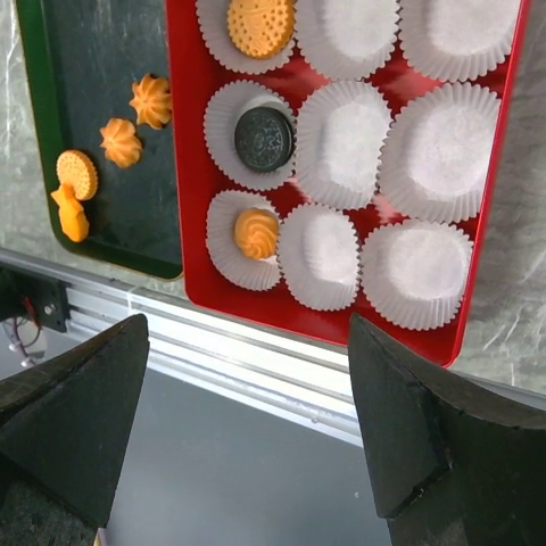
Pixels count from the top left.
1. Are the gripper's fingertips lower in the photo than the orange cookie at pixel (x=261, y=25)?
Yes.
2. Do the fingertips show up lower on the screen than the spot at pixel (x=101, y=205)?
Yes.
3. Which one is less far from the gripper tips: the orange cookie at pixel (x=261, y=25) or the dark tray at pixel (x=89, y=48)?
The orange cookie is nearer.
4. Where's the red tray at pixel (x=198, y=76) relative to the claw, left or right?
For the red tray at pixel (x=198, y=76), it's left.
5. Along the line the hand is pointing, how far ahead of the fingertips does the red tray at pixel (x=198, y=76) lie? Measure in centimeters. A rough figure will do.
Looks like 22 centimetres.
